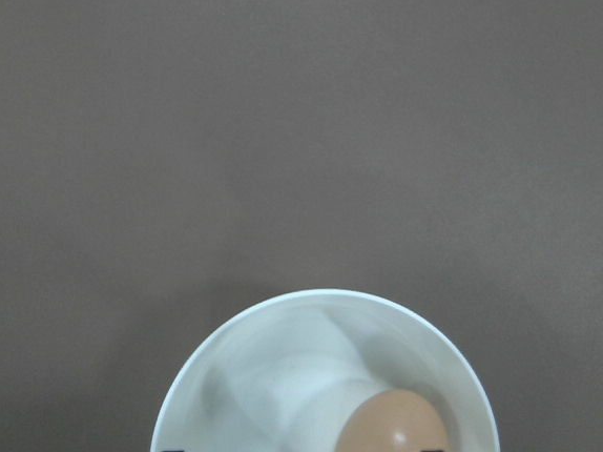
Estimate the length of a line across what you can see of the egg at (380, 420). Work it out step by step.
Real span ≈ 3.4 cm
Edge pixels: (347, 420), (441, 420)
Span in the image = 441 - 347 = 94 px
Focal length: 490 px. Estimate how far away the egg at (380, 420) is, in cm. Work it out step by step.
Depth = focal length · real span / span in the image = 490 · 3.4 / 94 = 17.7 cm
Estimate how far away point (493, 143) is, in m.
0.223
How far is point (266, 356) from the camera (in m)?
0.205
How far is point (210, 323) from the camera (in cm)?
21.1
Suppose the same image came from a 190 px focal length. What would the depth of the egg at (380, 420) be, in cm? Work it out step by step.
Depth = focal length · real span / span in the image = 190 · 3.4 / 94 = 6.9 cm
